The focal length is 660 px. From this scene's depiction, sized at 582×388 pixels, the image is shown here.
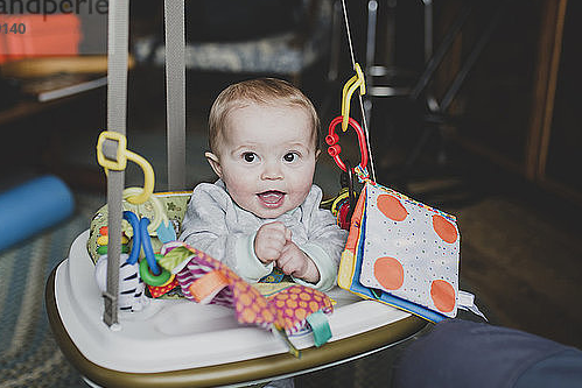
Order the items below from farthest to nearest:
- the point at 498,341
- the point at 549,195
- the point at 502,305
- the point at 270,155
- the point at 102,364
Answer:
the point at 549,195 → the point at 502,305 → the point at 270,155 → the point at 102,364 → the point at 498,341

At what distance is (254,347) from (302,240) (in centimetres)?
25

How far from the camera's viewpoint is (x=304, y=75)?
105 inches

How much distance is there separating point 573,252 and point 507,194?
17.5 inches

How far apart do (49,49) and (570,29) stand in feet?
5.79

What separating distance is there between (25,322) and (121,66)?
1034 mm

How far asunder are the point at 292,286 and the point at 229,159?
21 centimetres

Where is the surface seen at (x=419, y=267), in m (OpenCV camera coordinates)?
(0.16, 0.09, 0.83)

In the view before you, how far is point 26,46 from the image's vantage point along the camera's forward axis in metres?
2.35

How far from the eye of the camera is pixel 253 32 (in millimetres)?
2769

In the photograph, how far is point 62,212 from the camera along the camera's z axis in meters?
2.00

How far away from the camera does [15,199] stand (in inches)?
74.2

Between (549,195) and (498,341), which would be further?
(549,195)

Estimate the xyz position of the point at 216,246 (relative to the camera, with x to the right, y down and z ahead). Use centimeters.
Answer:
(-10, 7, 87)

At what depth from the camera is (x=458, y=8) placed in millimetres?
2565

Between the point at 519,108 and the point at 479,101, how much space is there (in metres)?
0.25

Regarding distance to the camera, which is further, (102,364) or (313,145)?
(313,145)

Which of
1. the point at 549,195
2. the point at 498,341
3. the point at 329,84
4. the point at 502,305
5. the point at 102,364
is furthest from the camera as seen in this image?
the point at 329,84

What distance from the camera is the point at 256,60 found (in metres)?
2.62

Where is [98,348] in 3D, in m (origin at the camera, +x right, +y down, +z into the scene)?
(-0.21, 0.17, 0.70)

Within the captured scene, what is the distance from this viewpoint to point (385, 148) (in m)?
2.67

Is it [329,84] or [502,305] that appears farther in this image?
[329,84]

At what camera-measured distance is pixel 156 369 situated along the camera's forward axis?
679 millimetres
